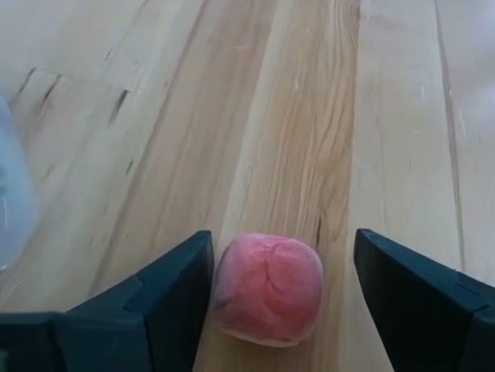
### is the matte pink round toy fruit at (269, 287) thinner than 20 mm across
No.

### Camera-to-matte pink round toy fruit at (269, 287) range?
~92 mm.

